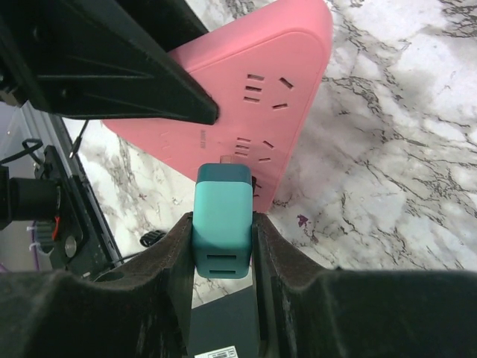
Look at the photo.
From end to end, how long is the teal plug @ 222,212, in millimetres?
I'd guess 54 millimetres.
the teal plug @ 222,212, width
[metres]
About 0.025 metres, judging by the image.
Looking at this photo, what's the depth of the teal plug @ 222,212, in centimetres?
About 12.5 centimetres from the camera.
